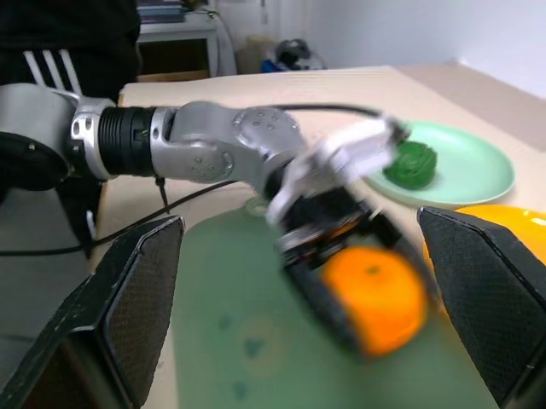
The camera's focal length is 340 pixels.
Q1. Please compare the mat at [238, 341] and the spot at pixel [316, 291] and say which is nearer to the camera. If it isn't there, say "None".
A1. The spot at pixel [316, 291]

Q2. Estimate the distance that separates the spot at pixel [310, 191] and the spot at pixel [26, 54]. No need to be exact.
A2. 807 mm

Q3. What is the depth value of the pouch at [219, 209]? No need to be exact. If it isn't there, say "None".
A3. None

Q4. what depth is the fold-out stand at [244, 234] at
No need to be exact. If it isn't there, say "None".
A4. None

